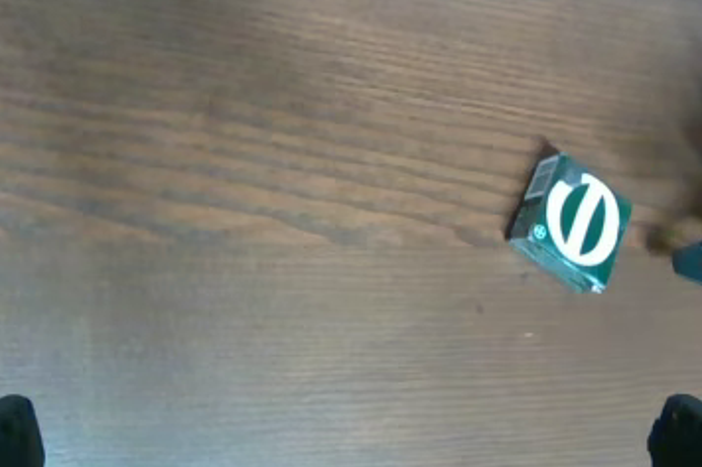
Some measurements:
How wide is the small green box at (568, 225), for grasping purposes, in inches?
approx. 2.5in

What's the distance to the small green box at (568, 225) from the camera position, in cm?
approx. 37.4cm

